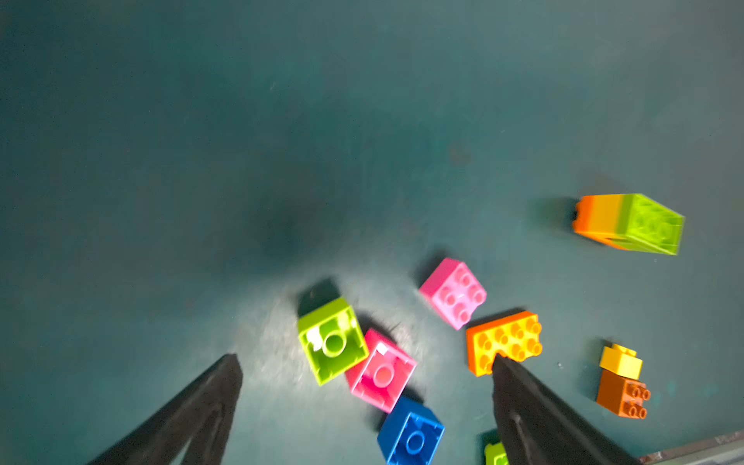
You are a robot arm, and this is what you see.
If the arm picks up the lime square brick at (331, 340) and sets it down on the magenta brick at (453, 291), is its sideways motion in the image leftward?
[A] no [B] yes
[A] no
From the wrist camera's view, on which side of the gripper, right or left, could another object sit while sharing the orange oblong brick at (507, 336)'s side?
[A] right [B] left
[A] right
With y measured upward from the image's bottom edge, is the y of the lime square brick at (331, 340) less than the y of the blue brick at (412, 431)?
[A] no [B] yes
[A] no
Which way should I slide the picture under the crop box to centre the orange oblong brick at (507, 336), right or left?
[A] left [B] right
[A] left
